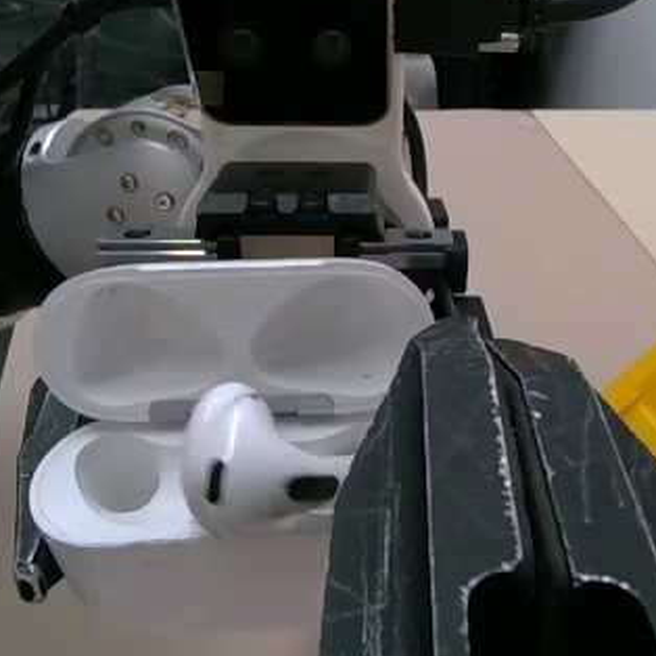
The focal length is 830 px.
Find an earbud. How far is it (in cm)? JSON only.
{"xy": [247, 477], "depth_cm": 11.4}
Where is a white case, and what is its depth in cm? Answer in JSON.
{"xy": [138, 337], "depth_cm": 13.0}
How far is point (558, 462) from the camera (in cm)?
6.7
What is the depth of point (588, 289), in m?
0.509
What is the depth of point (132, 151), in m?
0.256
